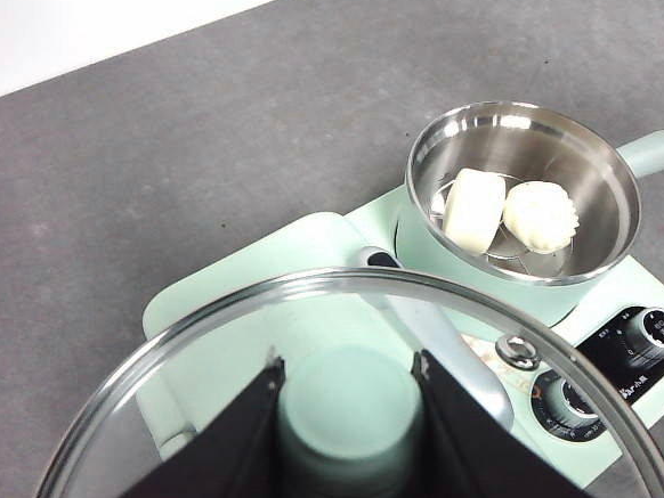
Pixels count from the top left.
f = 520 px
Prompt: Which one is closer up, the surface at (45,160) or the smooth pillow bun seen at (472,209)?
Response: smooth pillow bun seen at (472,209)

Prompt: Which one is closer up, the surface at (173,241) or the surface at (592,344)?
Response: surface at (592,344)

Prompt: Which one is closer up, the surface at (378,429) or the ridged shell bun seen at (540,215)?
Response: surface at (378,429)

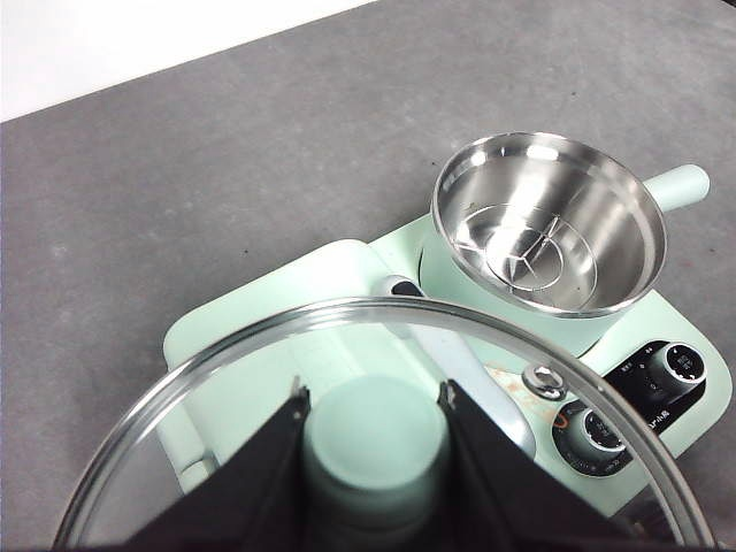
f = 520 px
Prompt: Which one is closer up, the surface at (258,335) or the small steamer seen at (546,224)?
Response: surface at (258,335)

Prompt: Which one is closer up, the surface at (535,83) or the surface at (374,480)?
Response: surface at (374,480)

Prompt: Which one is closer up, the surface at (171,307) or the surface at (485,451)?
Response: surface at (485,451)

